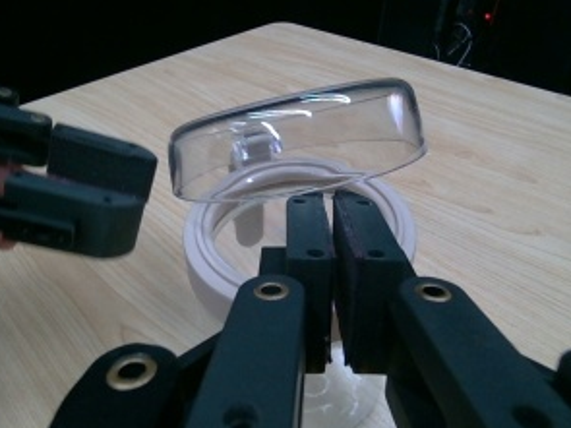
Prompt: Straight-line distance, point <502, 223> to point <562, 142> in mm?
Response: 138mm.

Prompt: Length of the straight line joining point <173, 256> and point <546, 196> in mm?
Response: 264mm.

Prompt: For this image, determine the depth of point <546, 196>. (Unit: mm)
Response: 300mm.

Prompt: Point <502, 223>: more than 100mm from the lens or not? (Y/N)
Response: Y.

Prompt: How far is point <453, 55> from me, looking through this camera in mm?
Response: 1719mm.

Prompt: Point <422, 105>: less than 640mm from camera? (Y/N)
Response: Y.

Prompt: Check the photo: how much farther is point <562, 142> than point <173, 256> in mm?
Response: 93mm.

